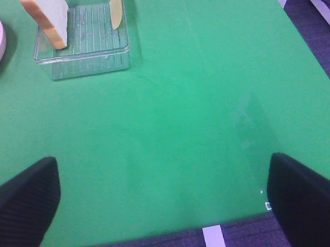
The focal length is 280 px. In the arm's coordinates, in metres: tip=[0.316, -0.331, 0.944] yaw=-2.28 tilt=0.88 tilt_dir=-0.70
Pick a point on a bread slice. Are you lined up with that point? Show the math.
Bread slice: pixel (47, 8)
Going straight down, the gripper lands at: (158, 227)
Error right in the picture ≈ -0.163 m
Error up in the picture ≈ 0.291 m
Picture right, in the arm's axes = (cos(yaw), sin(yaw)) = (cos(-2.28), sin(-2.28)) = (-0.651, -0.759)
Picture up, in the arm's axes = (-sin(yaw), cos(yaw)) = (0.759, -0.651)
Move = error right · picture right + error up · picture up = -0.163 · (-0.651, -0.759) + 0.291 · (0.759, -0.651) = (0.327, -0.066) m
Target = tip + move = (0.316, -0.331) + (0.327, -0.066) = (0.643, -0.397) m
Distance to move = √(0.327² + (-0.066)²) = 0.334 m
Lined up (within 0.02 m)? 0.334 ≥ 0.02, so no
